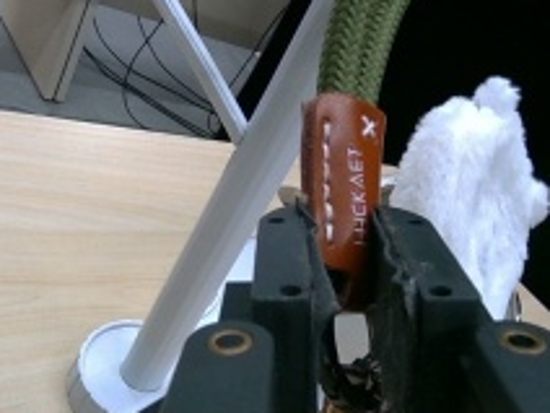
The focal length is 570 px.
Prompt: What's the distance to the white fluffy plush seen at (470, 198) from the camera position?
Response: about 9.0 inches

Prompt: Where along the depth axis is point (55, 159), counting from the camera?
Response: about 13.9 inches

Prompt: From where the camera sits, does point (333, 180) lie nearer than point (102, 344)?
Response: yep

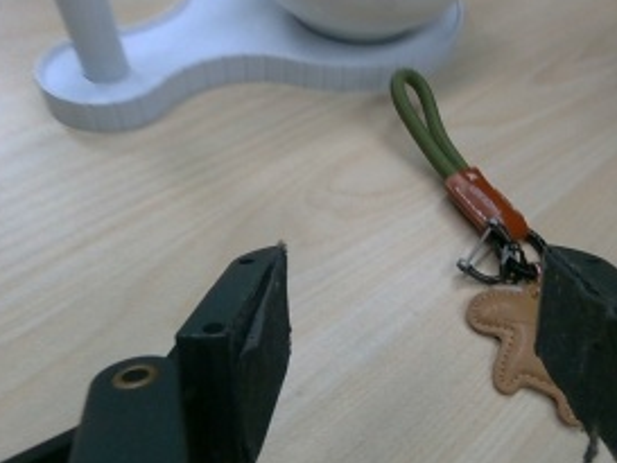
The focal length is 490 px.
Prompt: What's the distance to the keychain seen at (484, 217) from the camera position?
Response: about 7.8 inches

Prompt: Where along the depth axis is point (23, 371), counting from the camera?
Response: about 6.5 inches

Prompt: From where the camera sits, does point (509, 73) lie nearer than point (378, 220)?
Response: nope

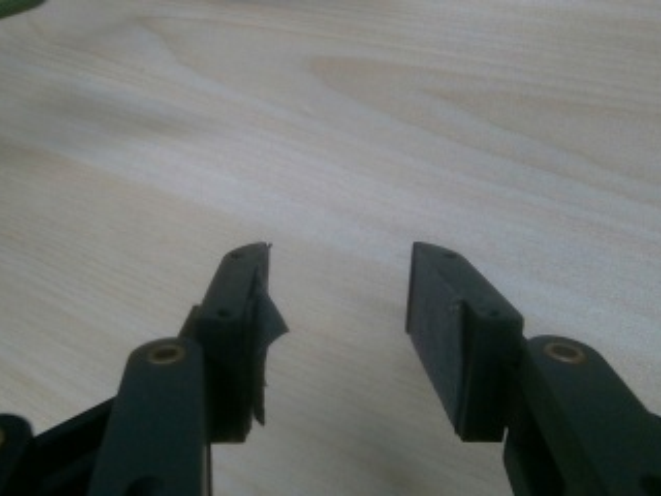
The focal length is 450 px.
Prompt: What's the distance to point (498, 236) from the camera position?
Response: about 5.4 inches

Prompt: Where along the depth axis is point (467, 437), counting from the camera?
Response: about 3.1 inches

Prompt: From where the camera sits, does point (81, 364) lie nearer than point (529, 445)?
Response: nope

